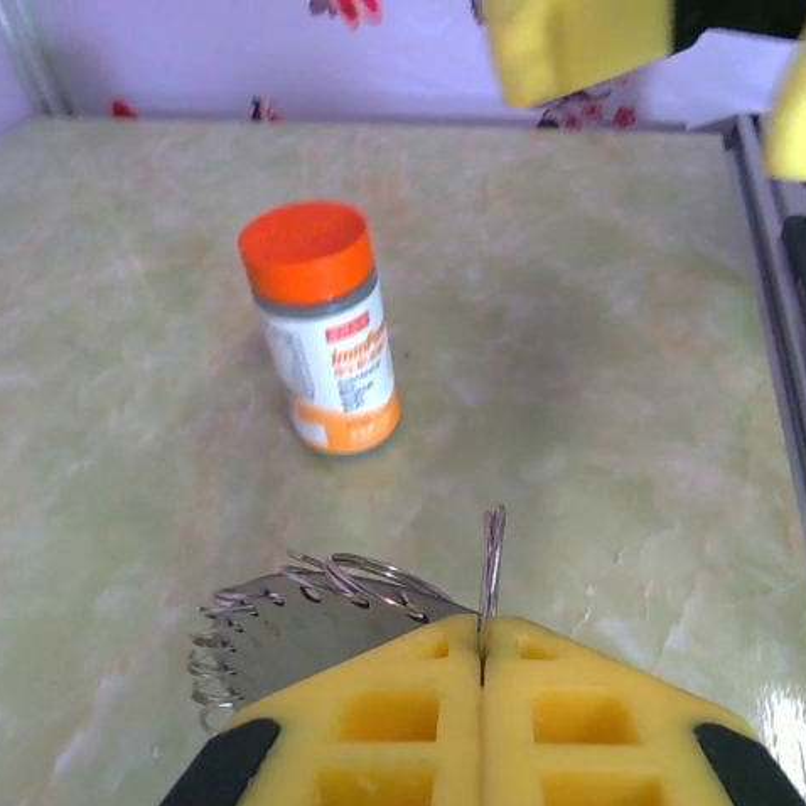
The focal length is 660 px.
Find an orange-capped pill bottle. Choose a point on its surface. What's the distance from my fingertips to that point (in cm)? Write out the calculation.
Where the fingertips would meet: pixel (483, 611), depth ≈ 9.5 cm
Orange-capped pill bottle: pixel (309, 253), depth ≈ 25.0 cm
Forward = object depth − fingertip depth = 25.0 − 9.5 = 15.5 cm
Right of the fingertips ≈ -6.4 cm
Down from the fingertips ≈ -8.7 cm
Straight-line distance = √(forward² + right² + down²) = √(15.5² + (-6.4)² + (-8.7)²) = 18.9 cm
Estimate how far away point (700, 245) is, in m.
0.450
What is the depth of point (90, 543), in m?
0.288
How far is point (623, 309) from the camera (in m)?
0.399
